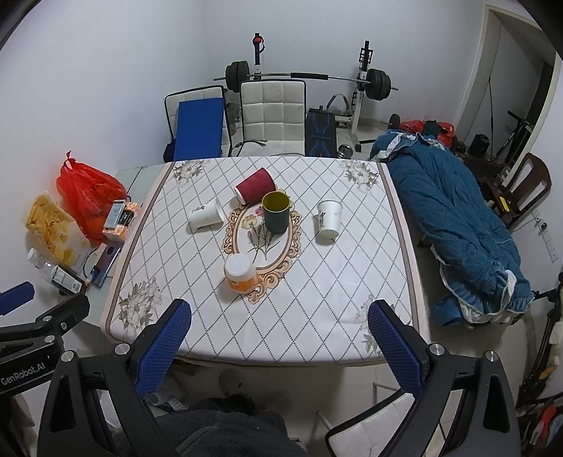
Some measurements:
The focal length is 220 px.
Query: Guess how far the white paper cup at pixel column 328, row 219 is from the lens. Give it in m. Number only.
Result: 0.600
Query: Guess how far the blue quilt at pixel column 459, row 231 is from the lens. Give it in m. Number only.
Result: 1.000
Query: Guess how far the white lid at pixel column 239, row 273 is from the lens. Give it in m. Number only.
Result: 0.473
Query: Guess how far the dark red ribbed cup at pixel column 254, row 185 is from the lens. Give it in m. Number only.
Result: 0.663
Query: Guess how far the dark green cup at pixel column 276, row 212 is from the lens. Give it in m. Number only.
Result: 0.553
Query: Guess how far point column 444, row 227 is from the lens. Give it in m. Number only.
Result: 1.069
